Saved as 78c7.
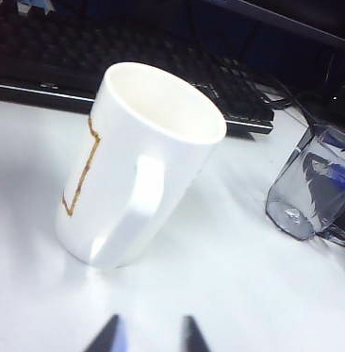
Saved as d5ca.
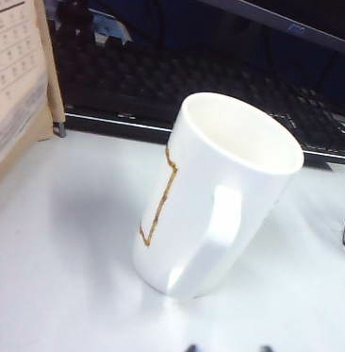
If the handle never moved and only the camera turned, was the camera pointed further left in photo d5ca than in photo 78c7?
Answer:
yes
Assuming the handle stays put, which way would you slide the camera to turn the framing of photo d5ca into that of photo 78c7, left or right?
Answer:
right
